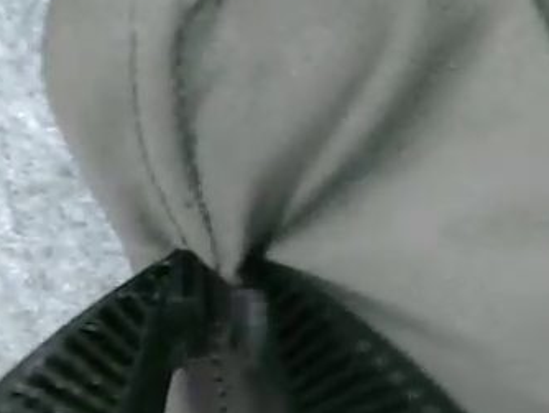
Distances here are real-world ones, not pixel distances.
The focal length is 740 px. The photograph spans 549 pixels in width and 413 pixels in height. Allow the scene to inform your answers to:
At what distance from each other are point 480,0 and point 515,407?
2.65 inches

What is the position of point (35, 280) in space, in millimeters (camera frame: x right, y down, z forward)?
(-42, 13, 132)

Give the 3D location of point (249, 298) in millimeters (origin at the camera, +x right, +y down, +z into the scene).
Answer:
(-4, 15, 120)

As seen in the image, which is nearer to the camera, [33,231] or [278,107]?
[278,107]

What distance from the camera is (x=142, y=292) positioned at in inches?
4.59

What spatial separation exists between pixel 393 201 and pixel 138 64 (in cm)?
4.2

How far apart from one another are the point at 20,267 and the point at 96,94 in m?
0.041

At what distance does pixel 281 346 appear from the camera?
107 mm

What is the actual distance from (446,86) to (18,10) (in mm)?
62

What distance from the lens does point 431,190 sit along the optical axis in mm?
110

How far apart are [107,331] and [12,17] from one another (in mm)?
48

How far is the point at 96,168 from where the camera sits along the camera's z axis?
11.6cm

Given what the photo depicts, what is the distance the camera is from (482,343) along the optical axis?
0.120 meters

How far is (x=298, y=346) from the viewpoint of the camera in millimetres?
106

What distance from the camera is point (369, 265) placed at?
0.383 feet

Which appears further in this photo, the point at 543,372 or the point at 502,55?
the point at 543,372

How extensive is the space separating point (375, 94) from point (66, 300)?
0.222ft

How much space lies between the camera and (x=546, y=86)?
0.100 m

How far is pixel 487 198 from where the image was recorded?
0.109m

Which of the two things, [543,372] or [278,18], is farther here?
[543,372]

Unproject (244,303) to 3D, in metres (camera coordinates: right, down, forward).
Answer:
(-0.005, 0.016, 0.120)
